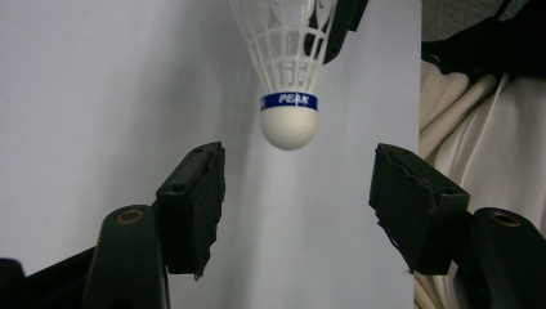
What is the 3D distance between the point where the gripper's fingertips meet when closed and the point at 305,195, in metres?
0.103

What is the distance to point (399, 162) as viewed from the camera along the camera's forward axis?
0.283ft

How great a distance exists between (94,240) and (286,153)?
149 millimetres

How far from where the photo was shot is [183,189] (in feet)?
0.233

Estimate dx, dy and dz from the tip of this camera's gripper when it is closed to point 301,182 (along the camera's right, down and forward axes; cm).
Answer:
(1.2, 1.3, 10.1)

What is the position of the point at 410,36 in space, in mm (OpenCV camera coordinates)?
(123, -106, 250)

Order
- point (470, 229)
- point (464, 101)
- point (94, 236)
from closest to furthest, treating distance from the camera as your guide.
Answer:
1. point (470, 229)
2. point (94, 236)
3. point (464, 101)

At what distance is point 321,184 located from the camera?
216mm

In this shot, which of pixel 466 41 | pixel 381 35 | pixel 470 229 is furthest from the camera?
pixel 466 41

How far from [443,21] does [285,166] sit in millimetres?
1170

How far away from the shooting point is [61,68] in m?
0.213

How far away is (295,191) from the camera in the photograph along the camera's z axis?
0.213m

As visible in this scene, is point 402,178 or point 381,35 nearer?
point 402,178

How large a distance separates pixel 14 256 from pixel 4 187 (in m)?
0.049

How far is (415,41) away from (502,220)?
9.06 inches

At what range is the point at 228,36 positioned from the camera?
0.232m

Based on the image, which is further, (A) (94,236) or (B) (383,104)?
(B) (383,104)

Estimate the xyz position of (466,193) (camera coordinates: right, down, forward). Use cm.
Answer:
(4.8, 1.0, 6.8)

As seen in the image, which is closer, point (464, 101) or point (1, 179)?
point (1, 179)

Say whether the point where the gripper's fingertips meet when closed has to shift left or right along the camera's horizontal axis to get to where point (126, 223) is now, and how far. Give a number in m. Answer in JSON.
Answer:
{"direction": "left", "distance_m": 0.044}

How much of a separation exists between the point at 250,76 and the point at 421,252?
18.6cm

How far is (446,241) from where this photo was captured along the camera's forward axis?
2.85 inches

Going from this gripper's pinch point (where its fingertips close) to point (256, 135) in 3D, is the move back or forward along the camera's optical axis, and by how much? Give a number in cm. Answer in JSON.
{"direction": "forward", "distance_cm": 10.5}

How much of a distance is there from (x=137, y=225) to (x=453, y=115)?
327 mm

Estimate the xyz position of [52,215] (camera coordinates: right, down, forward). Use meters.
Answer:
(-0.154, 0.042, 0.193)

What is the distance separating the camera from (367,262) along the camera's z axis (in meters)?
0.208

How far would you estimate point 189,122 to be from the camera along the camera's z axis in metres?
0.215
